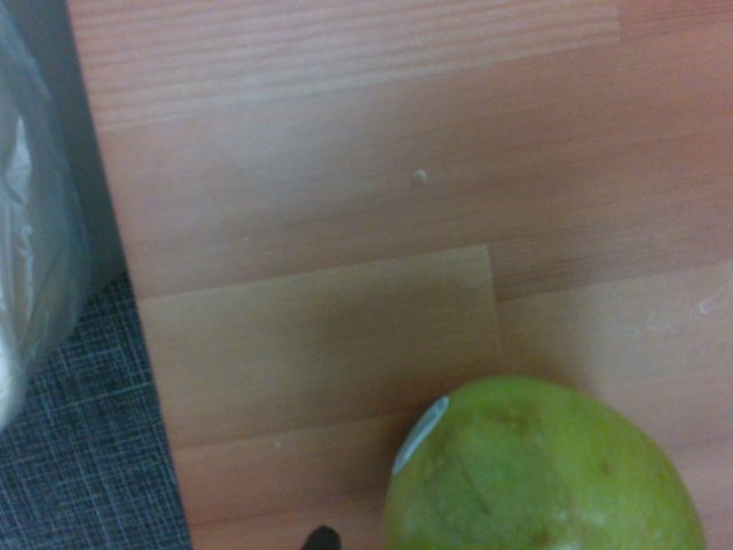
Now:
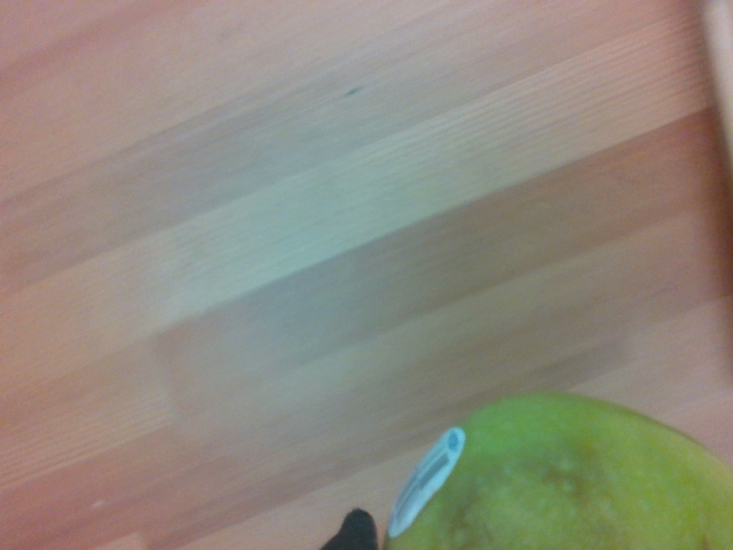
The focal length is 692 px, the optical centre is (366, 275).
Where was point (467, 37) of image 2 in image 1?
out of view
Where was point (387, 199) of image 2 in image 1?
out of view
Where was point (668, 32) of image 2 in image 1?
out of view
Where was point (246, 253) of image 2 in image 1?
out of view
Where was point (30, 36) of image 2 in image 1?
out of view
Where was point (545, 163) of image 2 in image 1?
out of view
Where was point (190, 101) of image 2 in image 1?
out of view
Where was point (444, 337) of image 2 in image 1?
out of view
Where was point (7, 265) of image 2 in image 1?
out of view
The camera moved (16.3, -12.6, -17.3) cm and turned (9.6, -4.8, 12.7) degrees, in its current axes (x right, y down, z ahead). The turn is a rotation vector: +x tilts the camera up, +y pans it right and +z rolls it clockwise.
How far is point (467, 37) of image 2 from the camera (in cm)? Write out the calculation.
In image 1: out of view, so can't triangulate
Depth by eye ≈ 27.8 cm
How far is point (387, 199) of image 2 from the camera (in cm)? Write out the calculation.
In image 1: out of view, so can't triangulate
Depth by eye ≈ 28.6 cm
